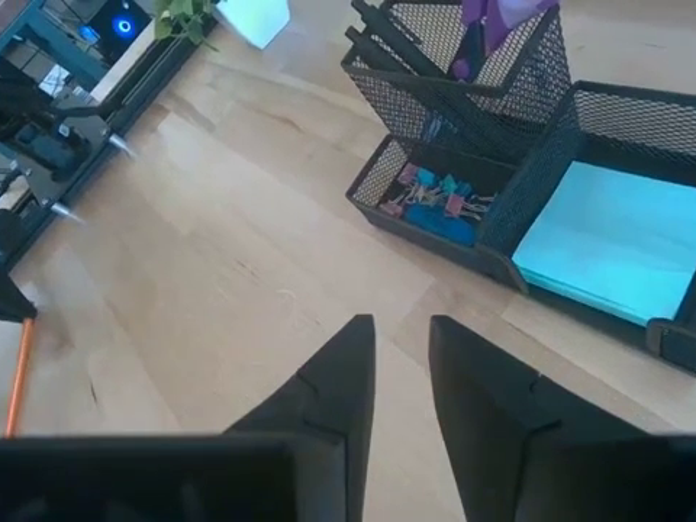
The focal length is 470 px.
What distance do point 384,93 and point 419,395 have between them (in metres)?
0.17

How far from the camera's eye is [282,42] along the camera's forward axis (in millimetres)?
504

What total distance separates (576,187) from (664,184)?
0.137 feet

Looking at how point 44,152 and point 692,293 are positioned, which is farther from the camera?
point 44,152

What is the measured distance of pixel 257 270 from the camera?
0.37 meters

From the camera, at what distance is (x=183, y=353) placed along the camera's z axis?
0.37 m

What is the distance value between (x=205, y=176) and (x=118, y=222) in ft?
0.41

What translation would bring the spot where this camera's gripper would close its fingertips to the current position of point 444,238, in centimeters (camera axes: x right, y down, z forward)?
(3.8, -3.1, 14.7)

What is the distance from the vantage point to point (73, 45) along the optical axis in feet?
6.42

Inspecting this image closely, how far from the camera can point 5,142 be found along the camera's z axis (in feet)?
1.76

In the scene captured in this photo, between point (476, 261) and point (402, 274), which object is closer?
point (476, 261)

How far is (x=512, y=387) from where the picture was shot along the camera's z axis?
0.07 meters

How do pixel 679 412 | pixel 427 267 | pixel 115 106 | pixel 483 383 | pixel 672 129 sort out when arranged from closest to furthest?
pixel 483 383, pixel 679 412, pixel 672 129, pixel 427 267, pixel 115 106

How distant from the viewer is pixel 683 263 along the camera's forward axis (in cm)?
20.8

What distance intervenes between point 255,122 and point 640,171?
1.116 ft

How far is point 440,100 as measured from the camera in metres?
0.24

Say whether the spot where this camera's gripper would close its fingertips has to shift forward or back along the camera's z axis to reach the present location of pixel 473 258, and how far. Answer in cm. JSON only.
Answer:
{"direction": "forward", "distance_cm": 14.4}

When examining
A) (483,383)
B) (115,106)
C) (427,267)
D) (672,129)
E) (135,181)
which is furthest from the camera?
(115,106)

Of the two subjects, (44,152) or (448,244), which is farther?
(44,152)

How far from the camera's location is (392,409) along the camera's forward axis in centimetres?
26.0

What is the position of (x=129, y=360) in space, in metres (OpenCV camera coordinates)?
(-0.181, 0.083, 0.395)

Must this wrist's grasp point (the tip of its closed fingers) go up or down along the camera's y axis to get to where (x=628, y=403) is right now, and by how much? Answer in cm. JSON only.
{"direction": "down", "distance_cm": 4.5}

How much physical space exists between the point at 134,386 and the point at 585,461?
39.2cm

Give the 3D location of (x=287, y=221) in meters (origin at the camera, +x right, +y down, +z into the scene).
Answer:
(-0.047, -0.031, 0.373)

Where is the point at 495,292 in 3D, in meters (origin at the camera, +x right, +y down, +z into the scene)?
(0.082, 0.017, 0.259)

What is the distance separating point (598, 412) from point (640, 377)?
0.18 metres

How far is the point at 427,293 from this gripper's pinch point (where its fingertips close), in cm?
17.6
